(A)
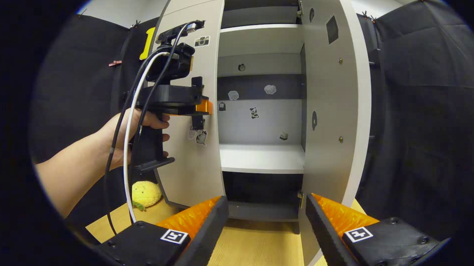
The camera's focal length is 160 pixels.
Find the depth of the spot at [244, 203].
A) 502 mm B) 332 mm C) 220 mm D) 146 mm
A
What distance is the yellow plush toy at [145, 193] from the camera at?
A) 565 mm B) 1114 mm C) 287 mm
A
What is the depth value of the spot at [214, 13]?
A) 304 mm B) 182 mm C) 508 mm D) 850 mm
A
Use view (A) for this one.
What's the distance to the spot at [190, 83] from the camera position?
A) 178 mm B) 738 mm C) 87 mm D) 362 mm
D
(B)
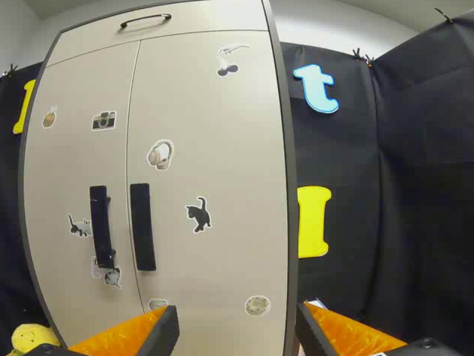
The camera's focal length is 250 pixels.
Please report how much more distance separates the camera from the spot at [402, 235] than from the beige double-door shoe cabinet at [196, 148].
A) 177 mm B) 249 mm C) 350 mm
C
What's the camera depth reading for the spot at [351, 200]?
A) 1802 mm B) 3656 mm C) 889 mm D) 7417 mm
C
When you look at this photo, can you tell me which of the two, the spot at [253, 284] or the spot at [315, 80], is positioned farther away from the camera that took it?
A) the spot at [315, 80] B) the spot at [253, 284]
A
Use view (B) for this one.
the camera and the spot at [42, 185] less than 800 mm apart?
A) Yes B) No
A
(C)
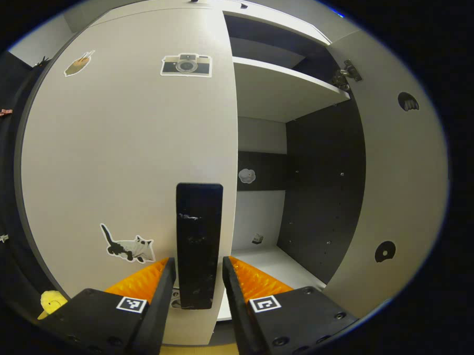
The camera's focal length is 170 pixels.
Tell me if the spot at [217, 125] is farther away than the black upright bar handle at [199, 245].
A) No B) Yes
B
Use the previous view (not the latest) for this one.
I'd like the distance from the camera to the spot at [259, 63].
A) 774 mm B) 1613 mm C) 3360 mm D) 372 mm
D
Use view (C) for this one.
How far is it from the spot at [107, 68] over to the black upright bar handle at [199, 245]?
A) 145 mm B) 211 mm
B
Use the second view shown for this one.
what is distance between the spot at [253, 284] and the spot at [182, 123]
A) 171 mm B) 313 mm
B
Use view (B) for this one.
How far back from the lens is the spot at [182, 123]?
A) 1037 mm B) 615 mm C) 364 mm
C
